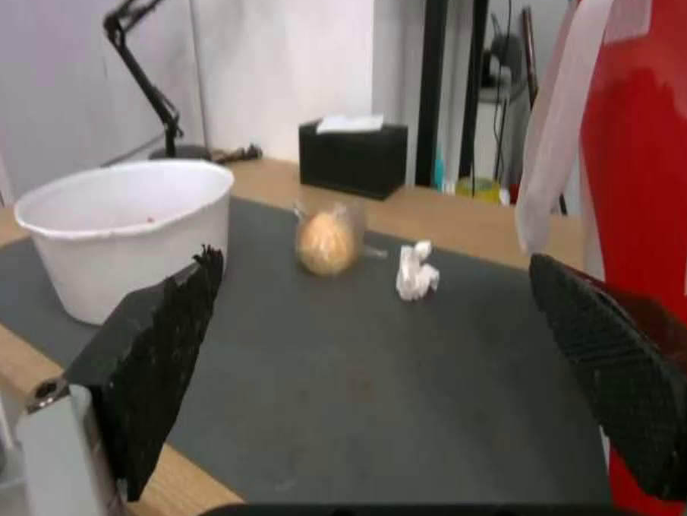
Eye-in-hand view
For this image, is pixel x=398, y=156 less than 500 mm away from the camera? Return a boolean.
false
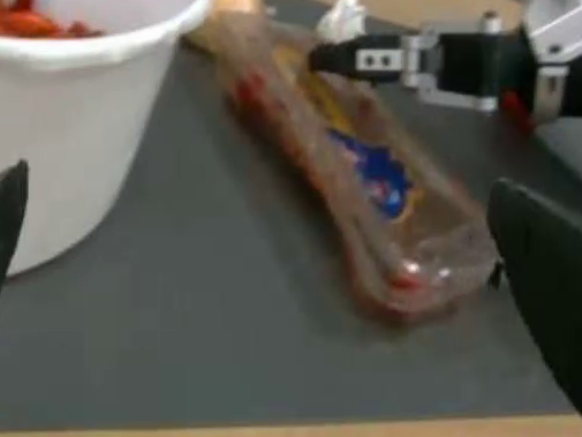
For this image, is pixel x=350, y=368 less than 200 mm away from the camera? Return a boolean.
false
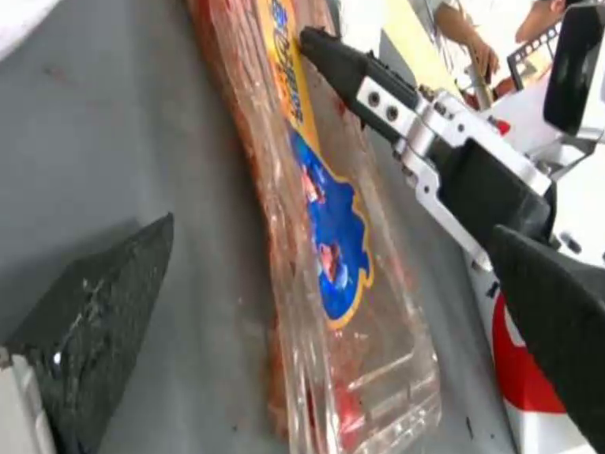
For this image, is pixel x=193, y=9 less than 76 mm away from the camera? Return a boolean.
false
